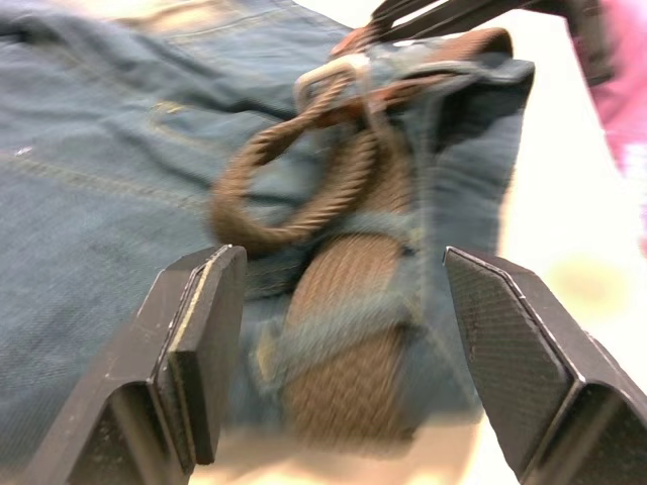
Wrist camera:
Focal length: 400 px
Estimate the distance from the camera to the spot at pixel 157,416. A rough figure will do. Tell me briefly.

Somewhere near 60 mm.

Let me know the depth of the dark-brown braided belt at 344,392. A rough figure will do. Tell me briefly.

Maybe 119 mm.

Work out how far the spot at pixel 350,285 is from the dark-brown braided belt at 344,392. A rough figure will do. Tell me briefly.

The distance is about 35 mm.

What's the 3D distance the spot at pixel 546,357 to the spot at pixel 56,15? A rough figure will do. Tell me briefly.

~382 mm

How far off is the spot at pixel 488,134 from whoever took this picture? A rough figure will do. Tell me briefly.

The camera is 213 mm from the spot at pixel 488,134.

